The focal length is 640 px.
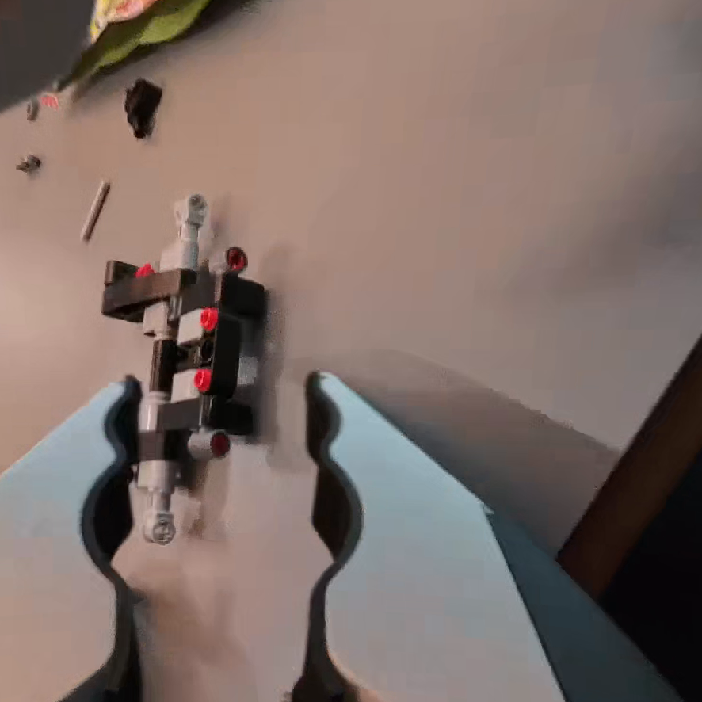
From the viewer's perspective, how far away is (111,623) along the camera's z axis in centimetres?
6.7

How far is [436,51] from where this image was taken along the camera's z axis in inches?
6.34

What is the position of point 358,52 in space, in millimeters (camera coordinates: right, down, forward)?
(-2, -71, 177)

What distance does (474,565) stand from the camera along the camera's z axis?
0.281 ft

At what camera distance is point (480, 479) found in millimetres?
126

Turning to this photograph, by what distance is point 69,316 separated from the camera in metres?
0.250

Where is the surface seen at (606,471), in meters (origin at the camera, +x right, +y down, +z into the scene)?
(0.040, 0.022, 0.114)

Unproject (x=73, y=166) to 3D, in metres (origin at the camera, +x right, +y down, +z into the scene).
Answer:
(-0.124, -0.078, 0.275)

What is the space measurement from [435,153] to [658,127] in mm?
43

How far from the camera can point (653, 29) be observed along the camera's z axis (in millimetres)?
131

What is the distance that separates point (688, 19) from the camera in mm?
128

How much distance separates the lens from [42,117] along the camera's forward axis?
1.025 feet

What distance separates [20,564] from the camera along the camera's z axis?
0.074m
